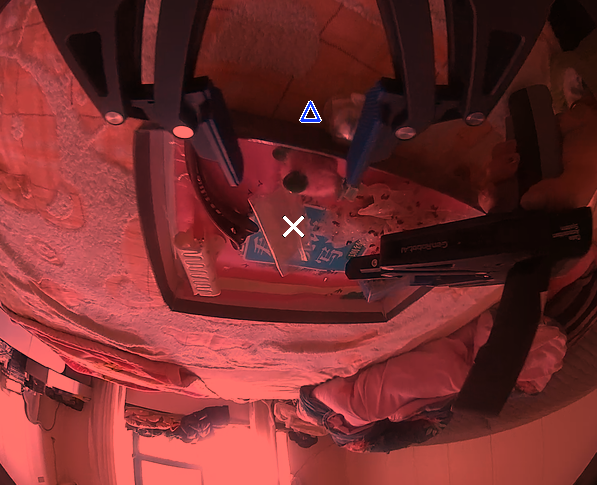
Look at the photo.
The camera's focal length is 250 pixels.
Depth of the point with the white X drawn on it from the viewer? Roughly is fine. Around 7 inches.
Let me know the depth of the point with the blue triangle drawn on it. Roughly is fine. 5 inches, roughly.
